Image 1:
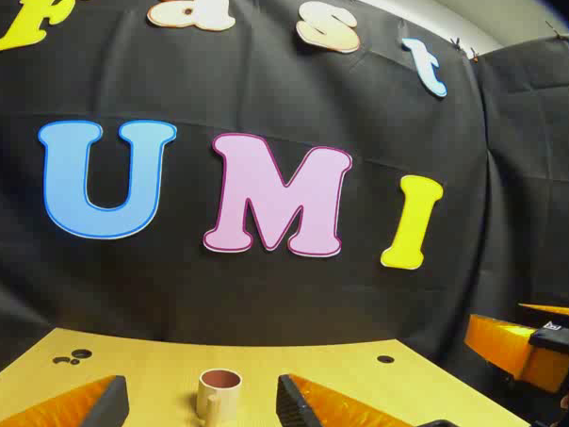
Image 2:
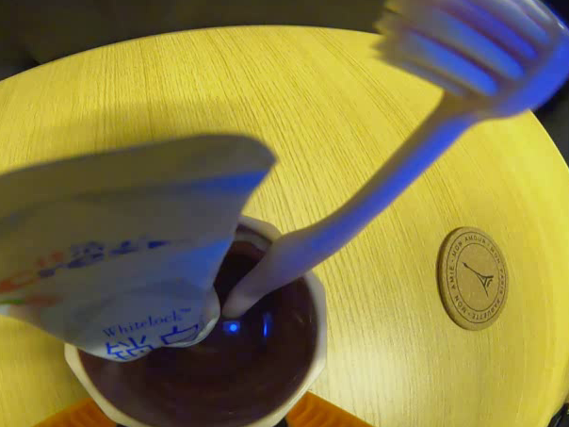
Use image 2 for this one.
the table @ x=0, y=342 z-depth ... 4.5 inches
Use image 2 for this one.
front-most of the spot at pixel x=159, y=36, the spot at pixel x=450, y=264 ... the spot at pixel x=450, y=264
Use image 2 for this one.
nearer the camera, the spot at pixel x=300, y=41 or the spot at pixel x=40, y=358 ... the spot at pixel x=40, y=358
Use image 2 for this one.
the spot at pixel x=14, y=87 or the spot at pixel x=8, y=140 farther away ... the spot at pixel x=14, y=87
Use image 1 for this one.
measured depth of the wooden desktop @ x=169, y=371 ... 22.0 inches
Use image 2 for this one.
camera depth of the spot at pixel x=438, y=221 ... 9.0 inches
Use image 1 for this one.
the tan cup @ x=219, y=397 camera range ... 15.2 inches
